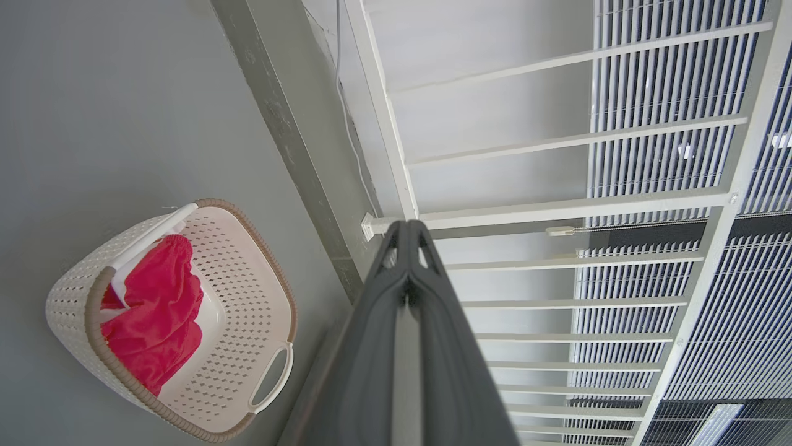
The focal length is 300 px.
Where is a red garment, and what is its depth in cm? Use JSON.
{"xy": [152, 333], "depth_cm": 31.8}
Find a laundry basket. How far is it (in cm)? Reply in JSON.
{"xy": [205, 404], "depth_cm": 41.5}
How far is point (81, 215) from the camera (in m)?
0.36
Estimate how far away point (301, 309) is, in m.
0.76
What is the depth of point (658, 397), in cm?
105.1
